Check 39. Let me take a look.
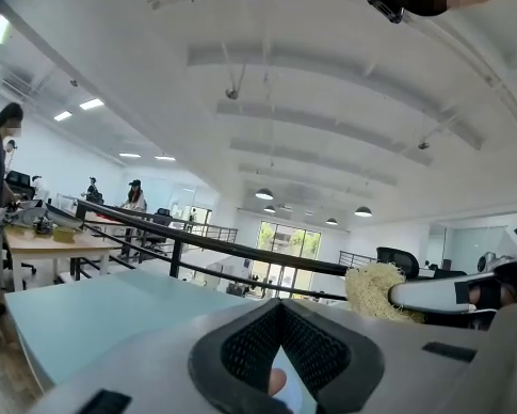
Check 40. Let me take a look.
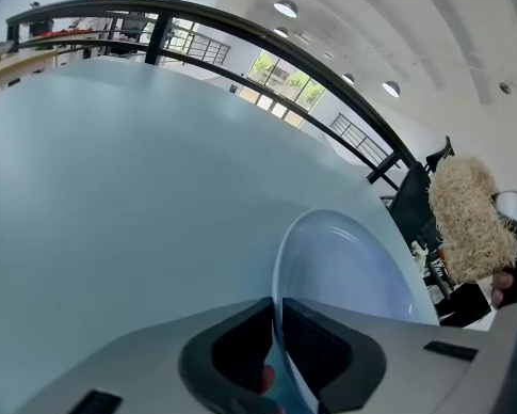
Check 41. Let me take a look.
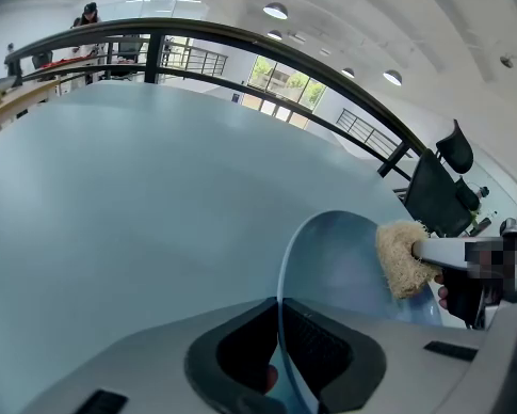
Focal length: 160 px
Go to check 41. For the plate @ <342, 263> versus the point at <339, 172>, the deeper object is the point at <339, 172>.
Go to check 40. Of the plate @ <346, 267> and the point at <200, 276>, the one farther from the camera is the plate @ <346, 267>.
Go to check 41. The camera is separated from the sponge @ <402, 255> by 0.14 m.
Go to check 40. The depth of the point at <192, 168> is 0.18 m.
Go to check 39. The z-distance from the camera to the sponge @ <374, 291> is 0.12 m.
